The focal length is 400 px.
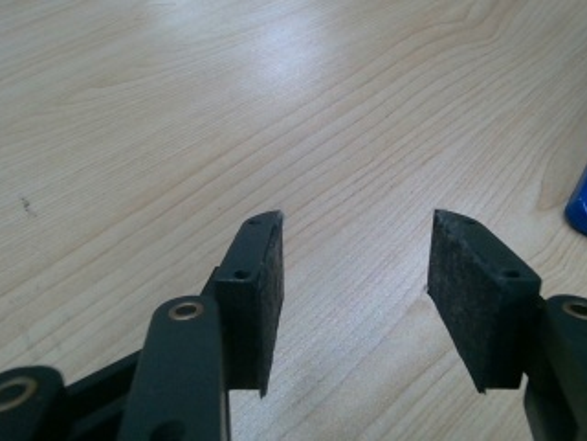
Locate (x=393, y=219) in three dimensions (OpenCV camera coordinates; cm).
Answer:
(4.7, 0.0, 18.4)

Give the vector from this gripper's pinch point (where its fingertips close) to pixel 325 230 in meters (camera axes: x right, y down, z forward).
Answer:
(-0.001, -0.003, 0.070)

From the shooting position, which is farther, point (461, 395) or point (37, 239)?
point (37, 239)

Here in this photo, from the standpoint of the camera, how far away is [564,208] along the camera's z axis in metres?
0.180

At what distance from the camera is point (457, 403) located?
139 mm

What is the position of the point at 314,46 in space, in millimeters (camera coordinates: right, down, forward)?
(14, -114, 261)

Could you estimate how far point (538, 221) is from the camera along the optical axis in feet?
0.581

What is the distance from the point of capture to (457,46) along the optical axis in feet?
0.827

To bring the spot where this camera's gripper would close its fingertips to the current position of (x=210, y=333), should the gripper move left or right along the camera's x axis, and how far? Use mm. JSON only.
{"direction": "left", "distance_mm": 31}

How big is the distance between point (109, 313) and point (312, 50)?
0.642ft

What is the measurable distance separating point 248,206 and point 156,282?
53mm

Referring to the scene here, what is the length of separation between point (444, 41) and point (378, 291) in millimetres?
184

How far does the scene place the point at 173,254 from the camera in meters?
0.182

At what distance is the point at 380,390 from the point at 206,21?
26.4 cm

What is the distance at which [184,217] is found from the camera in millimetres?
193

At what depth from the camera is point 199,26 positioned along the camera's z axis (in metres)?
0.281

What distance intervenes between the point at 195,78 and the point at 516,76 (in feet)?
0.645

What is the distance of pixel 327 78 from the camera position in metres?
0.243

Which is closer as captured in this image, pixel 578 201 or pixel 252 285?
pixel 252 285

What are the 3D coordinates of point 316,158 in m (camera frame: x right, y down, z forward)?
(0.012, -0.032, 0.208)

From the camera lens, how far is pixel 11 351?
0.163 metres

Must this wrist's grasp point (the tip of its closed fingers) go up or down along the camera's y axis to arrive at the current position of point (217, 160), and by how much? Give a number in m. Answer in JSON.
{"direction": "up", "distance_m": 0.039}

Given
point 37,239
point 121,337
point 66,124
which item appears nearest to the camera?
point 121,337

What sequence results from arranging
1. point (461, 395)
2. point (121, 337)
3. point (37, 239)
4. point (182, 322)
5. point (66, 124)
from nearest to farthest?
point (182, 322)
point (461, 395)
point (121, 337)
point (37, 239)
point (66, 124)

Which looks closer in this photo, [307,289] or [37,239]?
[307,289]

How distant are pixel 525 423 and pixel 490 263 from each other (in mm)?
107

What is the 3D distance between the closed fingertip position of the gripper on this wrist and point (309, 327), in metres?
0.059
